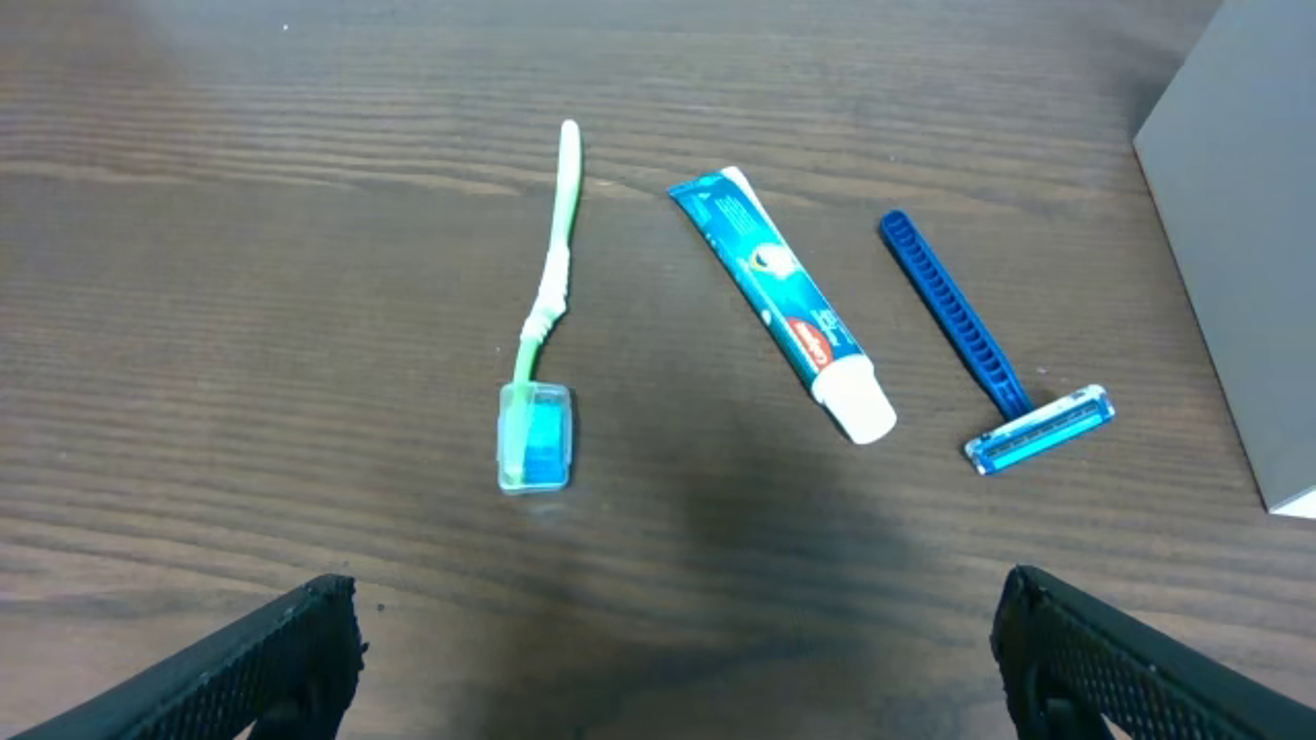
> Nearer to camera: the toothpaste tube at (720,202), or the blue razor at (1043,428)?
The blue razor.
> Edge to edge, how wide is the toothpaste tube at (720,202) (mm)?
23 mm.
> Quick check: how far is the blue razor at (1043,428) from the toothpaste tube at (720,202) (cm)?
14.3 cm.
